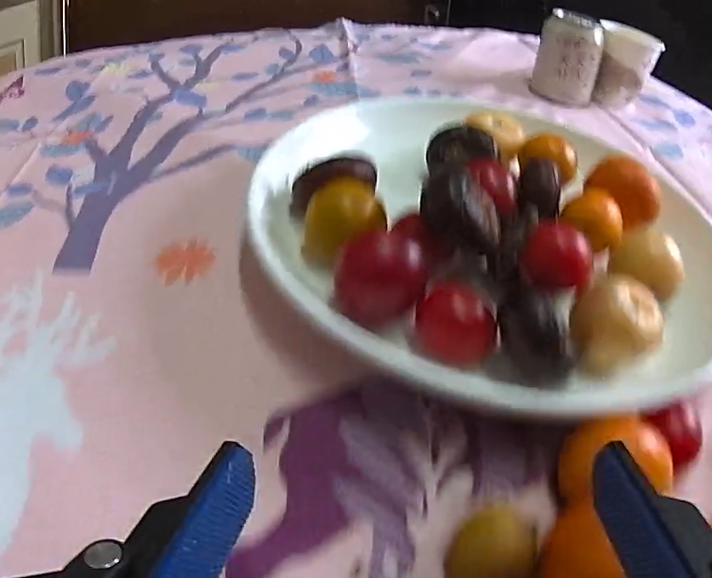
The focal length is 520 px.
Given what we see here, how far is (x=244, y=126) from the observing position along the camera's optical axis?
14.70 inches

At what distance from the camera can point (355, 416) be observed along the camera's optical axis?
19.1 centimetres

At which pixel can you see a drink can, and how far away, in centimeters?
[566,57], 44.4 centimeters

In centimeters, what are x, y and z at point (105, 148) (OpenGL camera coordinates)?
(-18.7, 10.4, -34.6)

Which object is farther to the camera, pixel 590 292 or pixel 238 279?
pixel 238 279

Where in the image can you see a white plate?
(706, 351)

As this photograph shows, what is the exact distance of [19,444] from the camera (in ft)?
0.543

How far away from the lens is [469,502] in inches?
6.51

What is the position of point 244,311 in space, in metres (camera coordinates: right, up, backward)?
(-0.049, -0.010, -0.228)

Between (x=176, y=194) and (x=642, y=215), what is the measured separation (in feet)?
0.884

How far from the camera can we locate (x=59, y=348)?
20.3cm

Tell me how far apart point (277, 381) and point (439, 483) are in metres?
0.073

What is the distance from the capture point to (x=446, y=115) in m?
0.341

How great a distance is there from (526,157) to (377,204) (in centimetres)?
12.1

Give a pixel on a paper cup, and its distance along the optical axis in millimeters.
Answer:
(627,62), 446 millimeters

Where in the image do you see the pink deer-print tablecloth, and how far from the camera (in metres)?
[88,478], 0.161 metres

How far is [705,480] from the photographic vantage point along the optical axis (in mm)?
167

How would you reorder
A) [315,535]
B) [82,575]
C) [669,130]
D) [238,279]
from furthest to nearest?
[669,130] > [238,279] > [315,535] > [82,575]

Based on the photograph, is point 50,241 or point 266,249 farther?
point 50,241

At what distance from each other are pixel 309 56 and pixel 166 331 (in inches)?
15.08

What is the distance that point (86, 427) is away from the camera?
0.579 feet
